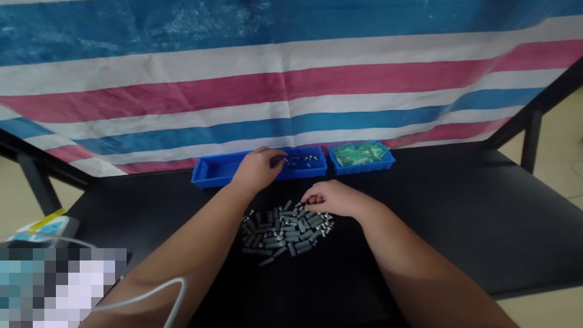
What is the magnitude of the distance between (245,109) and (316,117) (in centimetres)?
15.4

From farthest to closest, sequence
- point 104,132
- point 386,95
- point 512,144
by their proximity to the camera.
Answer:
1. point 512,144
2. point 104,132
3. point 386,95

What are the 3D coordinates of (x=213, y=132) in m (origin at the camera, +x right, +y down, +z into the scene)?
(-0.172, -0.093, 0.451)

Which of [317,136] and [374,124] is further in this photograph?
[317,136]

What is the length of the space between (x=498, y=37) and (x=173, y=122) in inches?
24.06

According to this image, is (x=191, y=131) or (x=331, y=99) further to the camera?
(x=191, y=131)

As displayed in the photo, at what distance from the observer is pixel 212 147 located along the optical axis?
1.653 ft

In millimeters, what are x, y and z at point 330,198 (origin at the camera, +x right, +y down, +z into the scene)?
(74, 84, 395)

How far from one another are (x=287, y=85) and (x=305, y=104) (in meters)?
0.071

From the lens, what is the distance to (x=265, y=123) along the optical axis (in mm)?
437

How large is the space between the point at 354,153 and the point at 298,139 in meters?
0.145

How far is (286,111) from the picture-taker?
0.399m

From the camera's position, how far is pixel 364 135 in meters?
0.501

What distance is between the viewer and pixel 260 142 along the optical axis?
0.507 meters

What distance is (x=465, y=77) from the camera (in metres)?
0.337

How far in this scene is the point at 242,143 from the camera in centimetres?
50.8

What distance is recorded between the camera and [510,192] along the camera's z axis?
59.9 cm

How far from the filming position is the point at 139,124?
400 millimetres

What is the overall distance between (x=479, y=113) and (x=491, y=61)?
238mm

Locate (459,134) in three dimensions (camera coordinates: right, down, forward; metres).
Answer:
(0.516, -0.115, 0.573)

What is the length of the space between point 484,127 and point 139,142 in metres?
0.917

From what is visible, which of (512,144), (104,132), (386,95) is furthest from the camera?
(512,144)
